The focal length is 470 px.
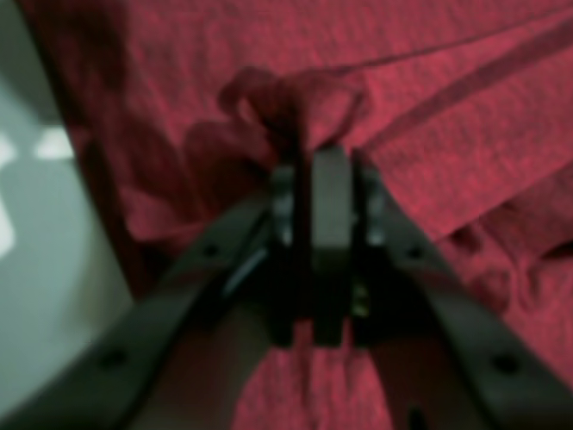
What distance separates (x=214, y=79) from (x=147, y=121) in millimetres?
24

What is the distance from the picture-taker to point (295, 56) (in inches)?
5.86

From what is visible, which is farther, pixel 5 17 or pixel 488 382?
pixel 5 17

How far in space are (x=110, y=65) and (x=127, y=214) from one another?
0.043 m

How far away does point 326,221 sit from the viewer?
0.096 metres

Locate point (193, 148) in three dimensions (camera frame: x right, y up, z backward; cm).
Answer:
(-2.6, 1.9, -13.8)

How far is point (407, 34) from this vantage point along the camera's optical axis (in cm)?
15.3

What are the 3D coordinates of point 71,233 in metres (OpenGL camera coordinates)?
(-0.066, -0.006, -0.151)

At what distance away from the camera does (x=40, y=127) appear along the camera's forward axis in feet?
0.474

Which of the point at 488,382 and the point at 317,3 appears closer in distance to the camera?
the point at 488,382

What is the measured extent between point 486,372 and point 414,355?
0.020 m

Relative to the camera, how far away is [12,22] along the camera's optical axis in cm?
13.9

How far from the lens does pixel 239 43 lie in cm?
14.7

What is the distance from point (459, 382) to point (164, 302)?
0.046m

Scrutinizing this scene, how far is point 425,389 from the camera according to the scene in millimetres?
74

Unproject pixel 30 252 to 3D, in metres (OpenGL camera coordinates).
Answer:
(-0.079, -0.012, -0.151)

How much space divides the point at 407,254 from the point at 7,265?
127 millimetres

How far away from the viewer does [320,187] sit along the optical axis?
102 millimetres

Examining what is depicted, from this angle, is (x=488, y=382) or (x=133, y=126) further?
(x=133, y=126)

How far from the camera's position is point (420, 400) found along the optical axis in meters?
0.076
